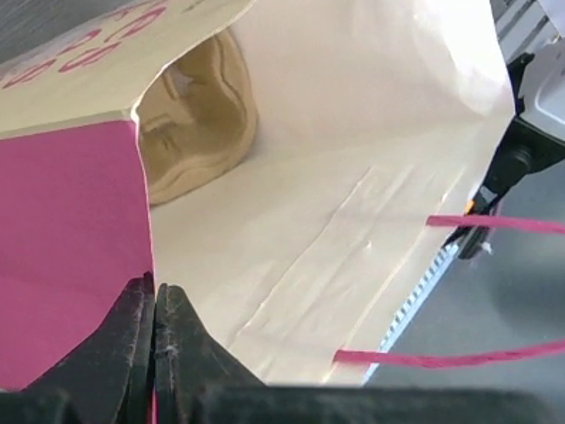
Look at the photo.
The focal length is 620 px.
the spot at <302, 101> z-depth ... 36 cm.
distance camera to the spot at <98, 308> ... 16 cm.
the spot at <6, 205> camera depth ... 16 cm.
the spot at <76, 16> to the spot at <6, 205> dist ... 33 cm.
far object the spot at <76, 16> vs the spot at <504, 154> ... The spot at <504, 154>.
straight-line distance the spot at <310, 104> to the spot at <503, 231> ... 41 cm.
